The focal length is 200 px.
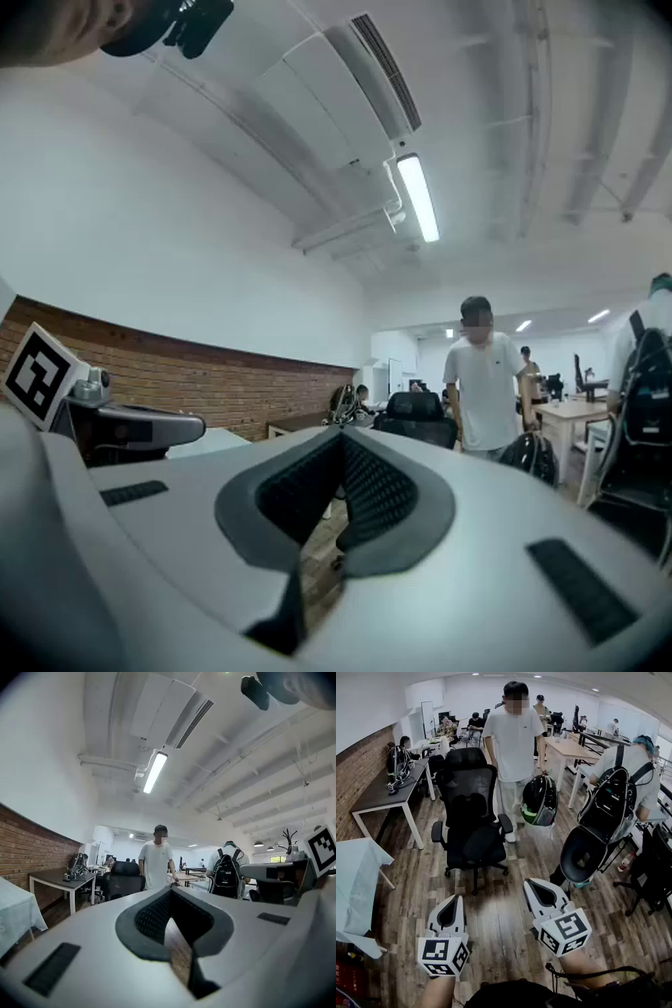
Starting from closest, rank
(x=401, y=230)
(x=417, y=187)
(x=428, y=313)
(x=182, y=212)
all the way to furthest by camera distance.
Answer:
(x=182, y=212), (x=417, y=187), (x=401, y=230), (x=428, y=313)

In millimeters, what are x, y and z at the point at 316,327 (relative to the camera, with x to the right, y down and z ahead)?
(-240, -108, 2483)

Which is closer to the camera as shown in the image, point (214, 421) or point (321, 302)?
point (214, 421)

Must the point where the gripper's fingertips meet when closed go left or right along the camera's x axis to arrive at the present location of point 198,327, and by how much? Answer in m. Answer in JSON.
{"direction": "left", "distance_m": 1.007}

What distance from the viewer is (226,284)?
1507 millimetres

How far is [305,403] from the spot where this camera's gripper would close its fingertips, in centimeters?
241.2

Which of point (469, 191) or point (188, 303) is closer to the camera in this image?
point (188, 303)

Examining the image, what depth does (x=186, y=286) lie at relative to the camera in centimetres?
122.5

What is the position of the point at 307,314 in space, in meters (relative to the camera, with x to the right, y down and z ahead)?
(-0.338, -0.259, 2.345)

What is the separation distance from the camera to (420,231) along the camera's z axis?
2.356 metres

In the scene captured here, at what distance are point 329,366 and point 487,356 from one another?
6.982 feet

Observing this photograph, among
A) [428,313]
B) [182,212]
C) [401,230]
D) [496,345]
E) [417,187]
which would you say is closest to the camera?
[496,345]

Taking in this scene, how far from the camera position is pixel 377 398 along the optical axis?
3.827 meters

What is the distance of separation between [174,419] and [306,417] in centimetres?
229.7

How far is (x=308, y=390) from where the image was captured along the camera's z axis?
2439 millimetres

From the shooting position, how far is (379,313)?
349.3 cm

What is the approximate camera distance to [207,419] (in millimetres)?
1374

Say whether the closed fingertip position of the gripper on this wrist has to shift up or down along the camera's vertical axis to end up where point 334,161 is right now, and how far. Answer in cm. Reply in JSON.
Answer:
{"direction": "up", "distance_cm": 133.6}

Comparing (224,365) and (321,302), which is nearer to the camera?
(224,365)

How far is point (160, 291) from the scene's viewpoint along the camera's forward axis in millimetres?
1076

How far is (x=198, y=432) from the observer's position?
154 mm

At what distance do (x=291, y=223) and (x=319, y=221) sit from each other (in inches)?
14.07

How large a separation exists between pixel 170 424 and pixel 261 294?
1825 mm

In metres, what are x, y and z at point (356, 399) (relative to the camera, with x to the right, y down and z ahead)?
(0.219, 0.694, 2.094)

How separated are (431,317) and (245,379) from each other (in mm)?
2750

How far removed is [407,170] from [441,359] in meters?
5.414

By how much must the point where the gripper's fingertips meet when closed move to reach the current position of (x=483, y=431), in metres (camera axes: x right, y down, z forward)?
(0.910, 0.543, 0.875)
